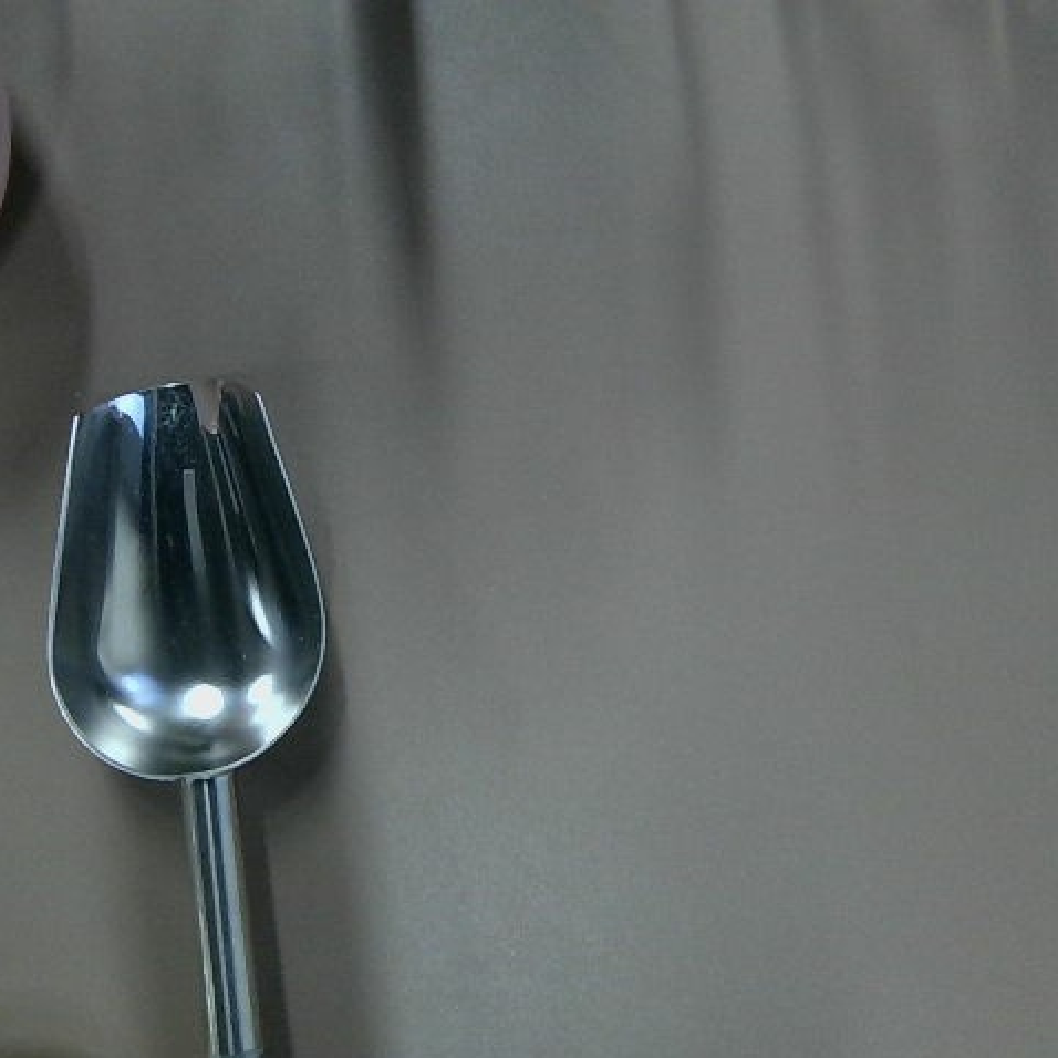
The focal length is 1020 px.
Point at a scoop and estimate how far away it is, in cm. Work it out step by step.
Location: (184, 607)
Endpoints: (60, 707), (287, 728)
Apparent size = √((287 − 60)² + (728 − 707)²) = 228 px
Real size ≈ 7.9 cm
Distance = focal length × real size ÷ apparent size = 1020 × 7.9 ÷ 228 = 35.3 cm
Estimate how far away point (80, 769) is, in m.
0.40
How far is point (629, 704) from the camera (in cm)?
39.6
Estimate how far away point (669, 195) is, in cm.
39.8
